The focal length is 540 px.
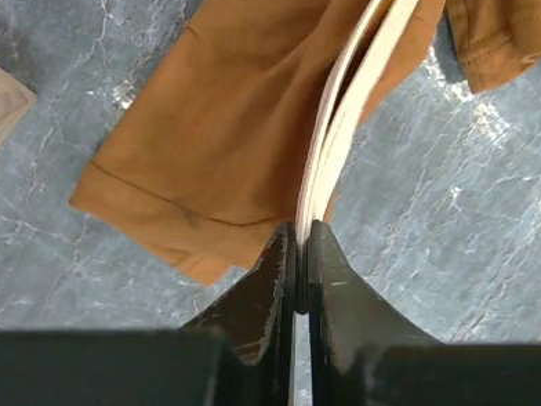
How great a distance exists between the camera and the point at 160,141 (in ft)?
0.65

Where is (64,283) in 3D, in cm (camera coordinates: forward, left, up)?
(22.3, 8.2, -3.2)

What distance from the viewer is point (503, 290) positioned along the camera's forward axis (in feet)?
0.80

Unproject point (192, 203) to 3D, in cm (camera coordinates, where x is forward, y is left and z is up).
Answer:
(20.4, 2.9, 0.0)

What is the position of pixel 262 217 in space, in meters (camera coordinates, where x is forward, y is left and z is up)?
(0.202, 0.003, -0.005)

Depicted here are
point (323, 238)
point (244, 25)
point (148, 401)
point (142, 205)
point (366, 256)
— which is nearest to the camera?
point (148, 401)

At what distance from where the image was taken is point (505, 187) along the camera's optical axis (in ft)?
0.74

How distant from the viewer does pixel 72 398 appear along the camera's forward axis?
0.03 metres

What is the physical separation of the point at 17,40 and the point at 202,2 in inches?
2.53

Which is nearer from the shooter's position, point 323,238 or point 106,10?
point 323,238

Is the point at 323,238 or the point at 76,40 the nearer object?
the point at 323,238

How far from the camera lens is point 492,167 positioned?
220mm

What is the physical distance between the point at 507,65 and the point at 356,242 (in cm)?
9.2

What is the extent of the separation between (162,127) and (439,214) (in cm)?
11.9

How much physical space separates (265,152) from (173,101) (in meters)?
0.04

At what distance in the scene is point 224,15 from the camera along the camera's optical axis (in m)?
0.18

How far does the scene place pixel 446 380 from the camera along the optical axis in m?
0.03

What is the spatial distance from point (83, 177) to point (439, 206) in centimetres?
14.2

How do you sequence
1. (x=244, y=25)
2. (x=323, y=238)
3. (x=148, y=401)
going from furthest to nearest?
1. (x=244, y=25)
2. (x=323, y=238)
3. (x=148, y=401)

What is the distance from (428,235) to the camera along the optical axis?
23.0 cm

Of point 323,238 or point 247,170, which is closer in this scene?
point 323,238

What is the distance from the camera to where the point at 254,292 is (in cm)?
9.8

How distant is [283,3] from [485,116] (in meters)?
0.09
